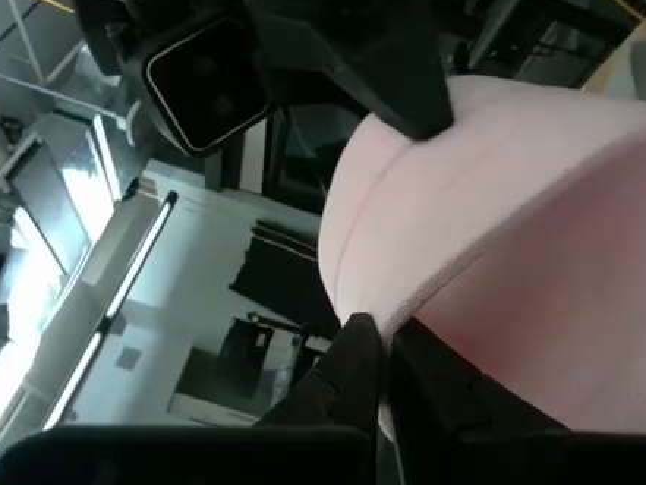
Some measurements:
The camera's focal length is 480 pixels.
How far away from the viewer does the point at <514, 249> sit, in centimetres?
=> Somewhere near 13.2 cm.
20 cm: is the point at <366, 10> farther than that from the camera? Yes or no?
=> No.
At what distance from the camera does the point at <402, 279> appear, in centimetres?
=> I'd say 9.6 cm.
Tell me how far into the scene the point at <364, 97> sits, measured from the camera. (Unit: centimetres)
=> I'd say 13.5 cm.
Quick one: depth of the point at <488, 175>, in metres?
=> Estimated at 0.095 m.
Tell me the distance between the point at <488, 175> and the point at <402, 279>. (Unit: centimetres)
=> That's roughly 2.7 cm.
